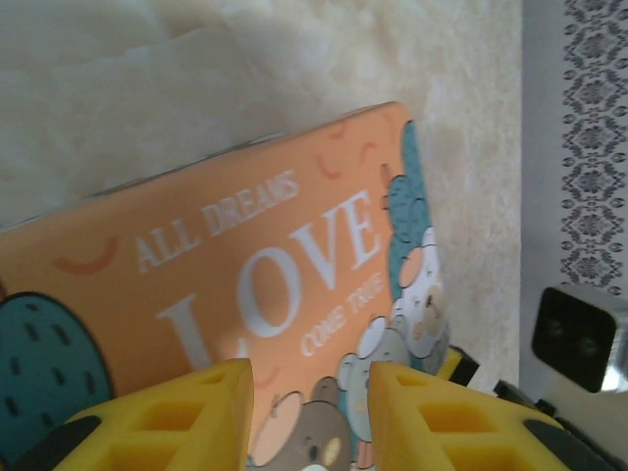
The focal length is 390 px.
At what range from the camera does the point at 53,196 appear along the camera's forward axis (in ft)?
0.43

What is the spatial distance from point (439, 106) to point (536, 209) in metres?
0.33

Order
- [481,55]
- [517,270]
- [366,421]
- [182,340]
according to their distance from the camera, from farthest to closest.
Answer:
[517,270] > [481,55] > [366,421] > [182,340]

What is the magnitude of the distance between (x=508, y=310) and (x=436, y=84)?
323mm

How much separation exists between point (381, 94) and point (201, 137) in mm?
152

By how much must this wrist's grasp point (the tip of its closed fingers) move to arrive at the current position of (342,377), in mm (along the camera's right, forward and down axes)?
(11, 40, 14)

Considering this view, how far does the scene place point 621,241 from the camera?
0.51m

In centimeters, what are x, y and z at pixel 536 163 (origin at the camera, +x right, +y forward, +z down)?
(33.9, 56.6, -11.1)

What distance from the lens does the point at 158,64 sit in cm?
15.6

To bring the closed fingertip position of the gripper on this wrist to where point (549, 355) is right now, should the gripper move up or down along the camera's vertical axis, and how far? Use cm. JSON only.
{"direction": "down", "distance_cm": 2.6}

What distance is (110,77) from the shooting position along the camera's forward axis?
143 millimetres

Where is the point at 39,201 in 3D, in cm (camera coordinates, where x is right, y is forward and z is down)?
(-9.0, 12.9, -1.2)

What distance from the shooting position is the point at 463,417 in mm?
71

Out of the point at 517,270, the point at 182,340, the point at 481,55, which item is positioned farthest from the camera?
the point at 517,270

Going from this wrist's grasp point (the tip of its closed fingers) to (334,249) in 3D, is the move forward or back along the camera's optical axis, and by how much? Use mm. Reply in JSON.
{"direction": "forward", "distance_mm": 33}

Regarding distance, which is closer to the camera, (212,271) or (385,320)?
(212,271)

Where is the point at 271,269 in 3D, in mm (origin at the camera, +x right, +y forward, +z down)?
(-10, 108, 9)

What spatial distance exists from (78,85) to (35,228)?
0.09 m

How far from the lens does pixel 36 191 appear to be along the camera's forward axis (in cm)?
12.8

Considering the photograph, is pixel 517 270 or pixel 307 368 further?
pixel 517 270

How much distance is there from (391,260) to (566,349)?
0.360 ft

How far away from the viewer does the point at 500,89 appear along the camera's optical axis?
452 millimetres

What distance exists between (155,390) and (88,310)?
0.02 meters

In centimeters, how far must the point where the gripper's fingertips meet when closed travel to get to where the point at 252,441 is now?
2.9

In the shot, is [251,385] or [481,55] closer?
[251,385]

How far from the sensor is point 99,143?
141 millimetres

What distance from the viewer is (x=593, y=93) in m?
0.51
